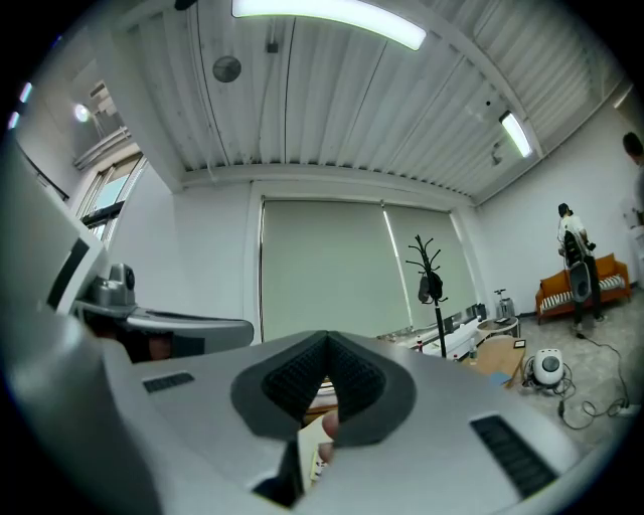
Which of the two, pixel (423,274) or pixel (419,173), is further from the camera?
Pixel (419,173) is the more distant one.
Is pixel (252,319) more distant from the camera than 5.9ft? Yes or no?
no
Give me the depth of pixel (400,232).
I'd estimate 6.7ft.
Find the distance between pixel (404,217) and the camera.
It's 7.0ft away.
Estimate the camera's range to pixel (398,130).
It's 4.4ft away.
what's the real distance pixel (423,274) to pixel (252,319)
Looks like 5.6ft.
quick q: pixel (358,136) under 10ft from the cam? Yes or no?
yes
